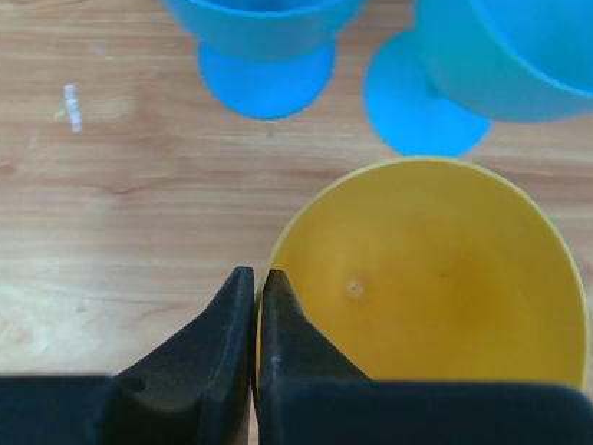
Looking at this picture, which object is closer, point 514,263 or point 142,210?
point 514,263

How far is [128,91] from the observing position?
0.984 feet

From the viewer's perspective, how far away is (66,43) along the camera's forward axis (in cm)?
29.9

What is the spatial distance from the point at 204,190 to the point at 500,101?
173 millimetres

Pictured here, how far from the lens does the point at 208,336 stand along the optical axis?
0.318 ft

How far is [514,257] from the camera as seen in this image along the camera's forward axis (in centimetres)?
16.3

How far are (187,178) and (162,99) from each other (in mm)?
45

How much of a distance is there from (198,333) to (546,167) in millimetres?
270

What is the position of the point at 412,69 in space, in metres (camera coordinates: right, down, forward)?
(0.064, -0.084, 0.305)

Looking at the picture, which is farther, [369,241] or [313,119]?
[313,119]

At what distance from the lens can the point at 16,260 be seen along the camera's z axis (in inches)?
11.60

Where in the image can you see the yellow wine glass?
(432, 273)

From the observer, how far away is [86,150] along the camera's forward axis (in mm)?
298

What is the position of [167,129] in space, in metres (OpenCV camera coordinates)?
(-0.070, -0.050, 0.301)

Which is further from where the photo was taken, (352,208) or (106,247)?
(106,247)

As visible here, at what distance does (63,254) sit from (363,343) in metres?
0.184

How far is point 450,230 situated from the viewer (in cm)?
17.3

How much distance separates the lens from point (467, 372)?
176 mm
